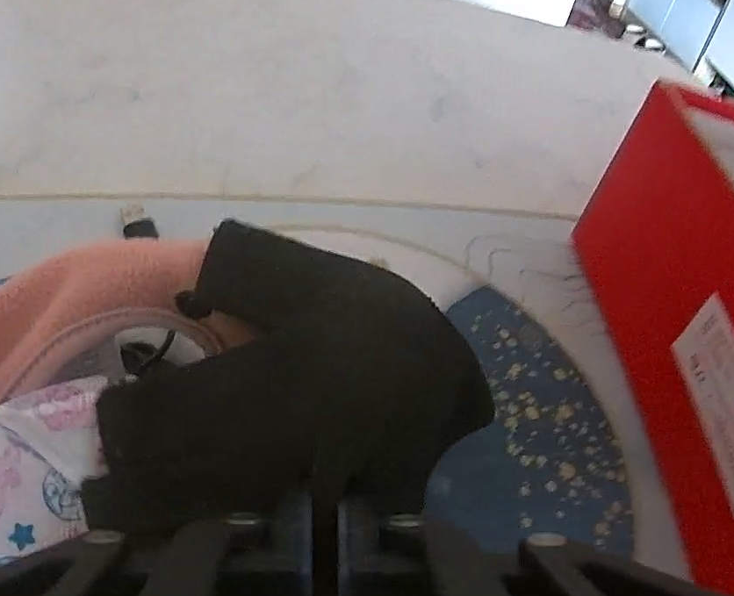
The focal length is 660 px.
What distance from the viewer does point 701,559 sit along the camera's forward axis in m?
0.22

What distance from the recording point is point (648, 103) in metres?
0.27

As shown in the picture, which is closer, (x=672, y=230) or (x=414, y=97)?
(x=672, y=230)

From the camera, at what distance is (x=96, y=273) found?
0.17 meters

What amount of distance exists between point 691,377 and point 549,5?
49.30 inches

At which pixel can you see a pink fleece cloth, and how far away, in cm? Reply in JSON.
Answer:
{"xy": [10, 326], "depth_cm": 16.6}

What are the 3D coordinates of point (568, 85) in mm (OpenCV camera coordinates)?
(158, -166, 477)

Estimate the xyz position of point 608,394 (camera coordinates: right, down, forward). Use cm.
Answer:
(11.0, 4.3, 28.2)

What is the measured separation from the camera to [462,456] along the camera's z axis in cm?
24.6

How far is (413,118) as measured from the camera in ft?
1.29

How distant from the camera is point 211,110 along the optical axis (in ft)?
1.18

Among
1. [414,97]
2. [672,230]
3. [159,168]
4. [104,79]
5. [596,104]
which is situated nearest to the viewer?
[672,230]

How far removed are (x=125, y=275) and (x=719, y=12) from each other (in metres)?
2.75

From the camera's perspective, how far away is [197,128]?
1.137 ft

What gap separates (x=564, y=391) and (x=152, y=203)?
8.27 inches

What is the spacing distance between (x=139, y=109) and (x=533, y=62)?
308 millimetres

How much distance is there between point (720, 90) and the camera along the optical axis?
7.540ft

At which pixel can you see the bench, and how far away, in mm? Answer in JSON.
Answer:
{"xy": [80, 89], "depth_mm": 353}

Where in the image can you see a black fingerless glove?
(308, 388)
